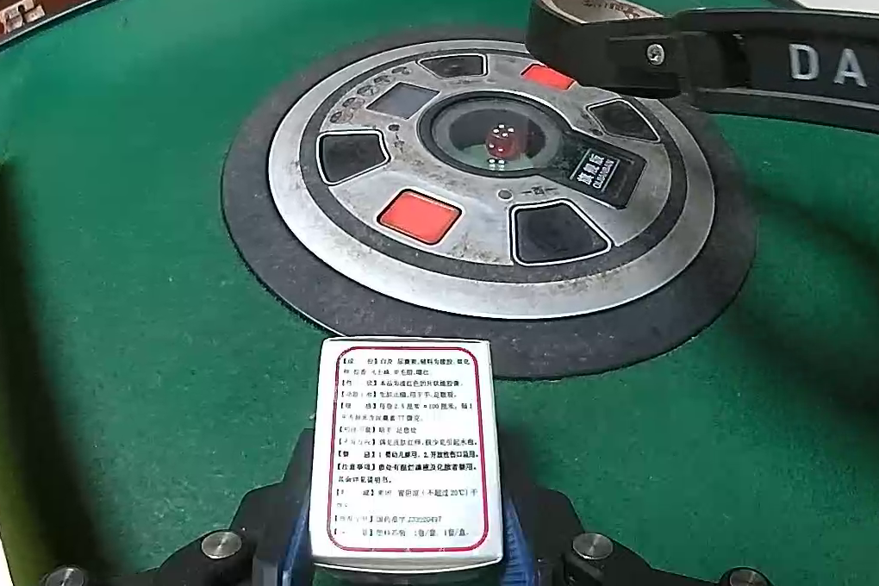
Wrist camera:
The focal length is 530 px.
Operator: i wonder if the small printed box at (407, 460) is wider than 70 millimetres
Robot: no
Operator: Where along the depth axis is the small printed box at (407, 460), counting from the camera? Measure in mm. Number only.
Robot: 93
